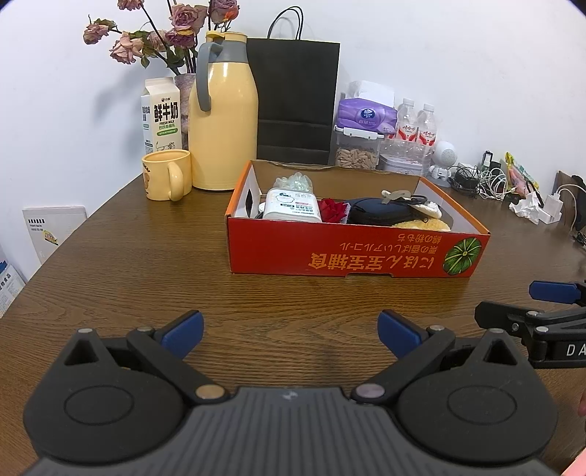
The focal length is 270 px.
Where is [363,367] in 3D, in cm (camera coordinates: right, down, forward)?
(6.1, 10.3, 20.7)

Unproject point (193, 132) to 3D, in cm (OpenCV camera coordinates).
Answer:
(-18.2, -21.0, 45.8)

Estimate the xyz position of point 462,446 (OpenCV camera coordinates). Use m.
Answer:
(0.035, 0.041, 0.035)

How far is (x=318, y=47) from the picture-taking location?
0.482 metres

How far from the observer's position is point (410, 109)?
639 mm

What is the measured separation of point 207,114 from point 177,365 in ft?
1.510

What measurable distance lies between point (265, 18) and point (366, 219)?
598mm

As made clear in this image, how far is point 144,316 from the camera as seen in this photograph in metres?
0.233

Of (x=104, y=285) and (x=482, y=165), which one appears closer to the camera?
(x=104, y=285)

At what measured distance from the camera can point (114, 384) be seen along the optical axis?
0.176 feet

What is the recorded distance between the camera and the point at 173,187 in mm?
414

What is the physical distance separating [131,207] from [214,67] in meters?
0.294

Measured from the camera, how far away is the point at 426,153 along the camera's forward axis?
0.675 m

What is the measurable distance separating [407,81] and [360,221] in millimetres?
545

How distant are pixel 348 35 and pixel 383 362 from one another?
28.86 inches

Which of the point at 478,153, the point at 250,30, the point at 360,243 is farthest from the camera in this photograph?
the point at 478,153

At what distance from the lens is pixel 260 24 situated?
0.529 meters

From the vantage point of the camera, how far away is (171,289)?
0.888ft

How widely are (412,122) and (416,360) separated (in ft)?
2.476

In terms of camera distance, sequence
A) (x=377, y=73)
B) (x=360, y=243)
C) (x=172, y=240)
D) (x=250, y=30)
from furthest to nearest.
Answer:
(x=377, y=73)
(x=250, y=30)
(x=172, y=240)
(x=360, y=243)

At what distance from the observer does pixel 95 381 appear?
52 millimetres

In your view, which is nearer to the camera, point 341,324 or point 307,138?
point 341,324

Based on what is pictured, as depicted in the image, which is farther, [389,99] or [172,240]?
[389,99]
